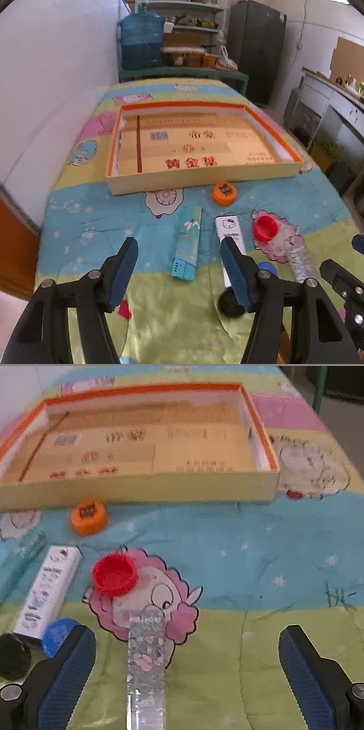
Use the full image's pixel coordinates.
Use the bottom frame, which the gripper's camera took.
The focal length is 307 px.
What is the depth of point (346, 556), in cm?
21.9
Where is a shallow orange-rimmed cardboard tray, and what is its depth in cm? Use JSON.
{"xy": [125, 495], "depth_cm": 25.5}
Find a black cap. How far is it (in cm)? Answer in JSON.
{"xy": [11, 656], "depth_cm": 16.2}
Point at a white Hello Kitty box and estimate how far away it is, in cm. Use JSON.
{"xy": [48, 591], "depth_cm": 19.3}
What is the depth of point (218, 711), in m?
0.150
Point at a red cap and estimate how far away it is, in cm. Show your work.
Position in the image: (113, 575)
Opposite edges: (92, 580), (136, 569)
Size in the image = √((136 − 92)² + (580 − 569)²) = 45 px
Actual size ≈ 3.2 cm
Depth = focal length × actual size / size in the image = 307 × 3.2 / 45 = 21.8 cm
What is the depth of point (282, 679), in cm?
16.0
